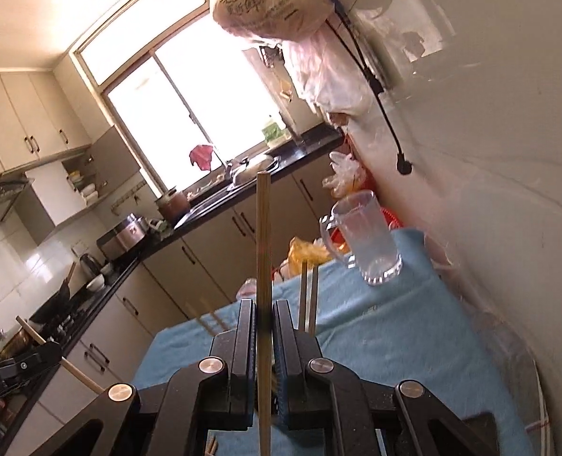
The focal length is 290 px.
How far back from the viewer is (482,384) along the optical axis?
23.6 centimetres

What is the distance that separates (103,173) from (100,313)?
1.305 metres

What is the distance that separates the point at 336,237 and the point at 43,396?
1308 millimetres

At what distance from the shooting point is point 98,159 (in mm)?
1973

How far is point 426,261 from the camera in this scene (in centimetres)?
47.5

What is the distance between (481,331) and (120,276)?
5.447 ft

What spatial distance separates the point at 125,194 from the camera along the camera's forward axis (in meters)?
2.097

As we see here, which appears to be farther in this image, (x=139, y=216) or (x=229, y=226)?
(x=139, y=216)

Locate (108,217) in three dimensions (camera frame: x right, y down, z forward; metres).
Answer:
(-1.459, -0.092, 2.169)

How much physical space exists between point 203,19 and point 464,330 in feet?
7.545

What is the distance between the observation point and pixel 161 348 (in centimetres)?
67.1

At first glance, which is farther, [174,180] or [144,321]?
[174,180]

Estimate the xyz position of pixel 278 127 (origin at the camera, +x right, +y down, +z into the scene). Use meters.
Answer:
(-0.011, -0.697, 1.937)

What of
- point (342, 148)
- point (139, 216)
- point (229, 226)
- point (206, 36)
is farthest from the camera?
point (139, 216)

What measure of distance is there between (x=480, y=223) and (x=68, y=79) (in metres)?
2.759

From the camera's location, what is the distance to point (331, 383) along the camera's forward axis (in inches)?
2.76

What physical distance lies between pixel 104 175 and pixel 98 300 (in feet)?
3.910

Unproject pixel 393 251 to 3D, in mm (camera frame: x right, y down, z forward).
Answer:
(198, 41, 487)

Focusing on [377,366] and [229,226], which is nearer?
[377,366]

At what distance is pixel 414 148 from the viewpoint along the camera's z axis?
56.7cm

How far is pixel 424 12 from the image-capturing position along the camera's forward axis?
0.800 ft

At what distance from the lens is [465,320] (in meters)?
0.325

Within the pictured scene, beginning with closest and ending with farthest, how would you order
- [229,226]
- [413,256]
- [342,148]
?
[413,256]
[342,148]
[229,226]
